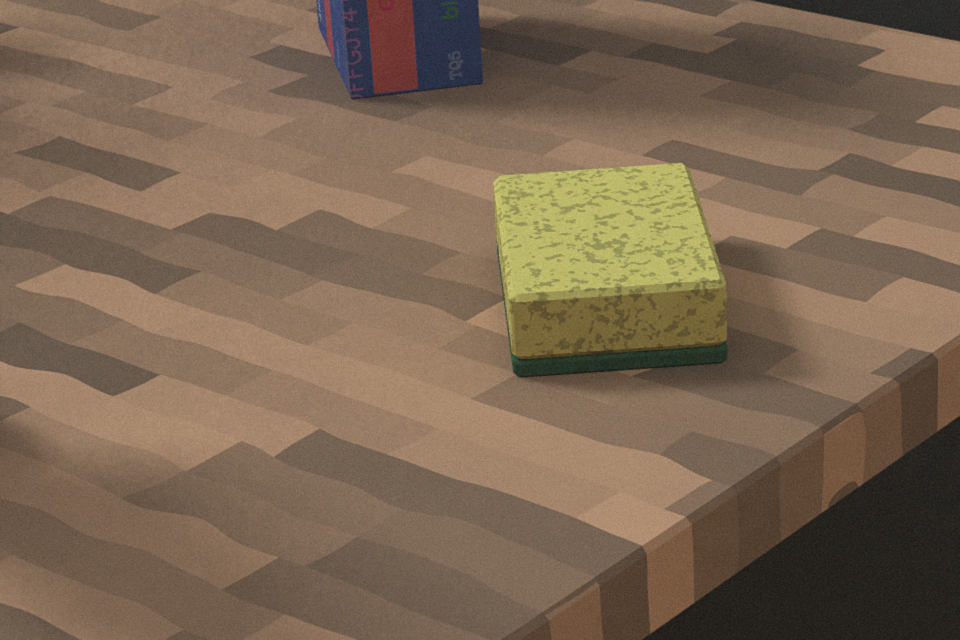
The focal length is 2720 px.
From the viewpoint of this photo, point (671, 244) is 890 mm away.
As far as I can tell, the sponge at (608, 271) is 873 mm from the camera.
The vector from point (412, 57) to the sponge at (608, 271) has a length of 268 mm.
As far as I can tell, point (342, 17) is 1109 mm from the camera.
Point (595, 197) is at a depth of 930 mm.
The z-distance from the camera to point (521, 302) is 860 mm.
The real-world distance between point (342, 17) and point (500, 243) is approximately 226 mm.
